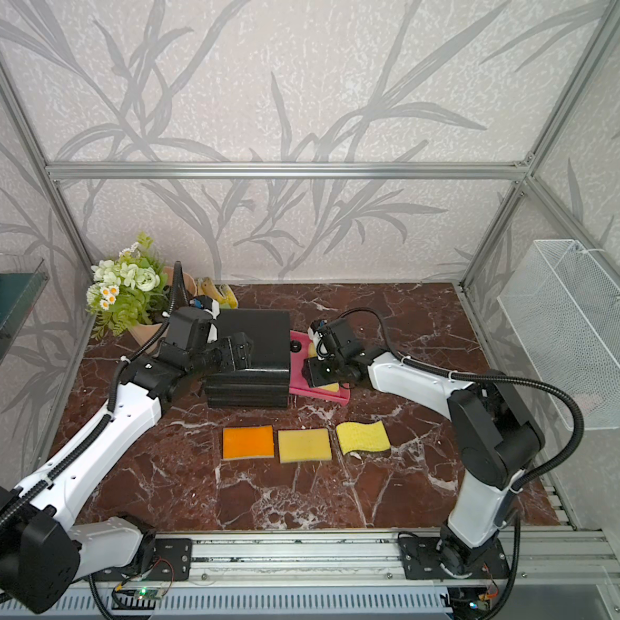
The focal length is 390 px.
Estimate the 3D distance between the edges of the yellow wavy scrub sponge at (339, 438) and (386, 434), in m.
0.11
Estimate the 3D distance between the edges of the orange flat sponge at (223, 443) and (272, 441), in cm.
11.4
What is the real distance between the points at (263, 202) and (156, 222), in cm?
31.0
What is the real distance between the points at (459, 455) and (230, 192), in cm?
80.5
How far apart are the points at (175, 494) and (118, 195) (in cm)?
75.7
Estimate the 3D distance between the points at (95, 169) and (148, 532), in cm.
81.3
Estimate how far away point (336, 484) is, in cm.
84.5
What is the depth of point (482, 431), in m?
0.49
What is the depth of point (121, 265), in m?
0.81
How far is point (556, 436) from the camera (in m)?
0.91
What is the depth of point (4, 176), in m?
0.84
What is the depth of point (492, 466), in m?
0.48
